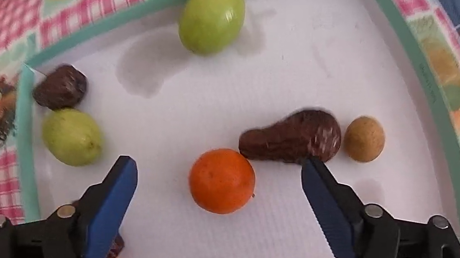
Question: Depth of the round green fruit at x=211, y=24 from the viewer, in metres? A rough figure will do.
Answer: Close to 0.15 metres.

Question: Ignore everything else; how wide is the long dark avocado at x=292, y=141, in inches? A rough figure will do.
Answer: Something like 1 inch.

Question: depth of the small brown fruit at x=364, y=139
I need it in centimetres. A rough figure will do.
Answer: Looks like 12 centimetres.

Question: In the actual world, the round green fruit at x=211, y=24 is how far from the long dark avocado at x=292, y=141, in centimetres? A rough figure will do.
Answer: 8 centimetres

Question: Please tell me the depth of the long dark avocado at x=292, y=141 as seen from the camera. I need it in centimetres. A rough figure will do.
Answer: 13 centimetres, roughly.

